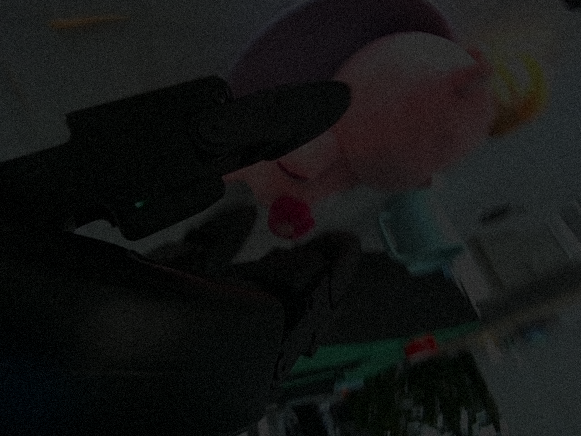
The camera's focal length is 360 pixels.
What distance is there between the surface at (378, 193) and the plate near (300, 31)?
about 270 mm
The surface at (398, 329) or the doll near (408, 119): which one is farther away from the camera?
the surface at (398, 329)
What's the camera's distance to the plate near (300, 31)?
about 239 mm
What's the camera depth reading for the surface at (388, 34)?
about 250 mm
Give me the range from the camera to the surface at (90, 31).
about 213 mm
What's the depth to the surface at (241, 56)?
about 247 mm
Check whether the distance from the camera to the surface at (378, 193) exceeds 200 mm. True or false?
true
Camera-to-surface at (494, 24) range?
about 281 mm
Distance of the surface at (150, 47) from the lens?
about 231 mm
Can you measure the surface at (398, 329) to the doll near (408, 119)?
about 816 mm
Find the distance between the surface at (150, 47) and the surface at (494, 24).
about 262 mm
